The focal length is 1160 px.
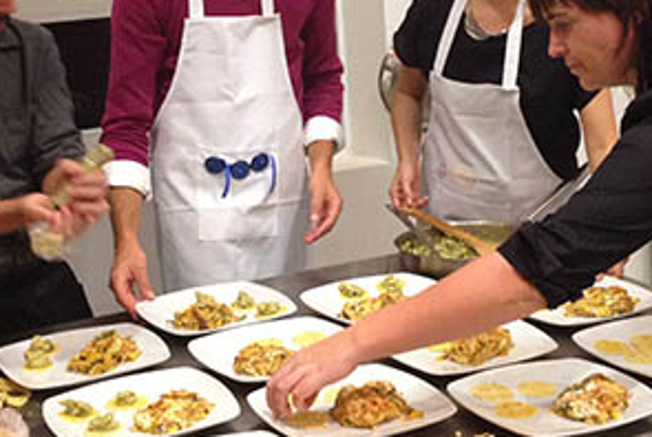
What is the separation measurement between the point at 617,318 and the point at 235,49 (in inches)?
41.7

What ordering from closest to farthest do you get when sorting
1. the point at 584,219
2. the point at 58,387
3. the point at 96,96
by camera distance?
the point at 584,219
the point at 58,387
the point at 96,96

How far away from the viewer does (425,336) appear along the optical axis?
1.66m

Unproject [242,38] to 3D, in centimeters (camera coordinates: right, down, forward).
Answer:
(-19, -41, 262)

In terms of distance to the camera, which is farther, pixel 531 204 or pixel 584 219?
pixel 531 204

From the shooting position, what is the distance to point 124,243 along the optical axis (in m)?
2.35

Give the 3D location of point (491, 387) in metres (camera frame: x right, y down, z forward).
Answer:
(0.25, 0.26, 1.80)

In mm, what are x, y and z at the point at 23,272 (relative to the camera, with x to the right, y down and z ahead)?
(-588, 104, 2273)

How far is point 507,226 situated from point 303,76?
0.68m

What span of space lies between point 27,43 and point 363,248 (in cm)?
189

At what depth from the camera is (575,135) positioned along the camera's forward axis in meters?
2.66

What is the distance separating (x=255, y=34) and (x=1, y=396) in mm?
1097

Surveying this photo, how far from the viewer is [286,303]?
2.27 metres

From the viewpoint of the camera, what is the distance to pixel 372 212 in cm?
397

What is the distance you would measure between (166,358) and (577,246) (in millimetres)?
790

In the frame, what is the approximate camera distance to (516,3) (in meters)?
2.66

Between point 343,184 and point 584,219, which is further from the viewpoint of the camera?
point 343,184

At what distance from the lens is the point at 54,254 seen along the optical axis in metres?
1.98

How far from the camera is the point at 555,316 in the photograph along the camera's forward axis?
209 cm

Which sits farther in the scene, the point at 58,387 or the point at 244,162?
the point at 244,162

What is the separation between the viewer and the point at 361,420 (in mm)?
1694

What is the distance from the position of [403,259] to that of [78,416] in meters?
0.93

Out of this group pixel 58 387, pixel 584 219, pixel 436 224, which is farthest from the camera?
pixel 436 224
